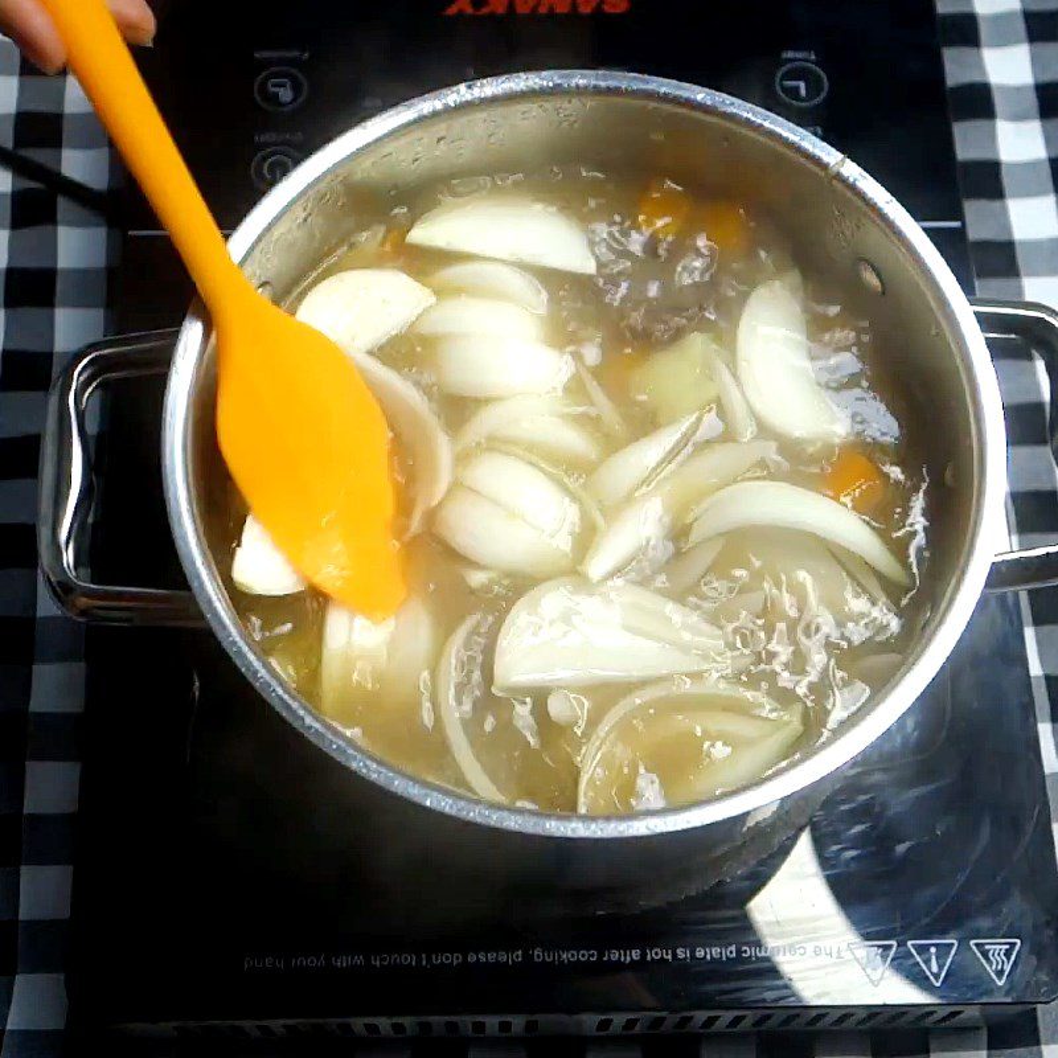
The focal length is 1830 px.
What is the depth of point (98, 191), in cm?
64.3
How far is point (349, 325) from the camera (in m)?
0.540
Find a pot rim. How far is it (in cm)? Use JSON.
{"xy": [665, 817], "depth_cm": 45.7}
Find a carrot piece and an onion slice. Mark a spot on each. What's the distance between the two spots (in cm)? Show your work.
Carrot piece: at (854, 482), depth: about 53.4 cm
Onion slice: at (602, 638), depth: about 50.8 cm
Difference in the image plane: about 8.7 cm
Depth difference = 53.4 - 50.8 = 2.6 cm
Distance = sqrt(difference in the image plane^2 + depth difference^2) = sqrt(8.7^2 + 2.6^2) = 9.1 cm
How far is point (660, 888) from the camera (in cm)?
54.0
